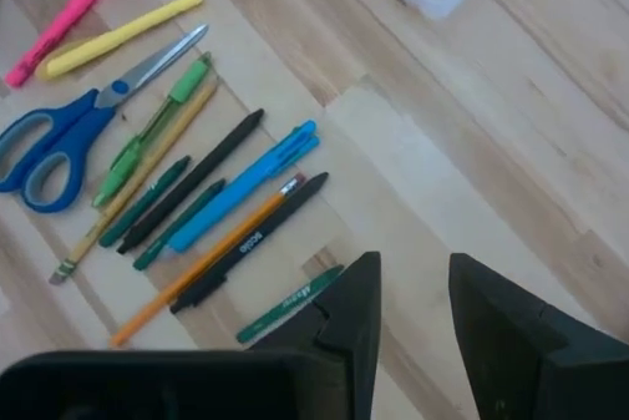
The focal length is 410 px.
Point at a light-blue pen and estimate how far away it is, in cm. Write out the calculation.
Position in the image: (299, 141)
Endpoints: (168, 247), (315, 129)
Span in pixels = √((315 - 168)² + (247 - 129)²) = 189 px
Physical span ≈ 13.3 cm
Distance = focal length × physical span / span in pixels = 410 × 13.3 / 189 = 28.9 cm
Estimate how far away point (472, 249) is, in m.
0.288
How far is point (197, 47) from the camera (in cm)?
31.7
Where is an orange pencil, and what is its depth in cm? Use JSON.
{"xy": [170, 293], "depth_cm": 28.4}
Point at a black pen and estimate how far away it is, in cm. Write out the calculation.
Position in the image: (211, 281)
Endpoints: (175, 313), (326, 173)
Span in pixels = √((326 - 175)² + (313 - 173)²) = 206 px
Physical span ≈ 14.5 cm
Distance = focal length × physical span / span in pixels = 410 × 14.5 / 206 = 28.9 cm
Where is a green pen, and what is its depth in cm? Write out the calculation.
Position in the image: (128, 158)
Endpoints: (93, 205), (208, 53)
Span in pixels = √((208 - 93)² + (205 - 53)²) = 191 px
Physical span ≈ 14.1 cm
Distance = focal length × physical span / span in pixels = 410 × 14.1 / 191 = 30.3 cm
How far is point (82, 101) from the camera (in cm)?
30.5
